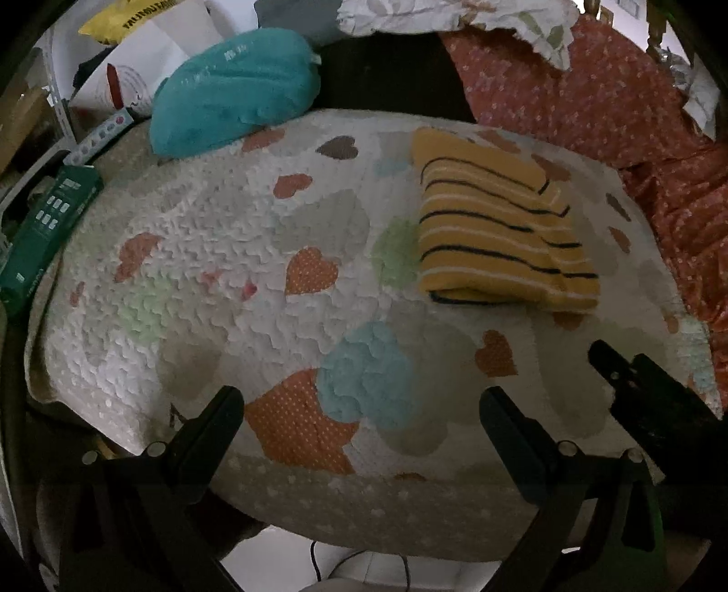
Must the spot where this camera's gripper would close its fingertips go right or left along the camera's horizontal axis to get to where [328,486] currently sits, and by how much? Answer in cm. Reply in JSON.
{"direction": "left", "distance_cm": 2.5}

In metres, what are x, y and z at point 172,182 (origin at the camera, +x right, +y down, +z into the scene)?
(-0.341, -0.222, 0.379)

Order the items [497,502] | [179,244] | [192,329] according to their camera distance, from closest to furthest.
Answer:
[497,502] → [192,329] → [179,244]

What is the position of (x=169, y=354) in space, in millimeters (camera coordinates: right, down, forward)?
(-190, 48, 223)

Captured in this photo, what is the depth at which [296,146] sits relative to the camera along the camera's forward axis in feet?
1.353

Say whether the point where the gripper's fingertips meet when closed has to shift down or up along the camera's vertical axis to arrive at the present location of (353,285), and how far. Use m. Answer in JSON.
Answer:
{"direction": "up", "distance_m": 0.055}

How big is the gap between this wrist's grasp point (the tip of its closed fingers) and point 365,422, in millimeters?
87

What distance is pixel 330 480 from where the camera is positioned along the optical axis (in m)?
0.177

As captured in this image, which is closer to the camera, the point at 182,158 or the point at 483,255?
the point at 483,255

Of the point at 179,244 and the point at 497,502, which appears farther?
the point at 179,244

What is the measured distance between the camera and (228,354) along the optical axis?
226 mm

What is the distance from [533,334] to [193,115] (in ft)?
2.026

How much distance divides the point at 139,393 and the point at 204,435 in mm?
222

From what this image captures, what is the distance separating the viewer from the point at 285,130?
44.7cm

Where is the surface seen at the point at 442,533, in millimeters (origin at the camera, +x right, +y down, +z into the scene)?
(62, 173, 153)

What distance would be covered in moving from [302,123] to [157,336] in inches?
18.35

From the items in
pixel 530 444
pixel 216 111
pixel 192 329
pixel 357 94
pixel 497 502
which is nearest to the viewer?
pixel 530 444

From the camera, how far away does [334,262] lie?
0.279m

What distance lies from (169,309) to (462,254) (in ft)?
0.972

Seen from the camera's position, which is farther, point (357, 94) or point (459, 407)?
point (357, 94)

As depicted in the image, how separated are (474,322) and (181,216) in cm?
40.4

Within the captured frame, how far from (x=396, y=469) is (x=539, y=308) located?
0.208 m

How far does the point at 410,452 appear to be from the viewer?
18.7 centimetres

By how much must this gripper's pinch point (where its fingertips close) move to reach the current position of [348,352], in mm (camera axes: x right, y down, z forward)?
(-11, 3, 97)

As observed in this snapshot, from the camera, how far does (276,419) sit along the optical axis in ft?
0.656

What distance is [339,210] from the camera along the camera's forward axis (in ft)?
1.059

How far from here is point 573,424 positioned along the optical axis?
0.185 meters
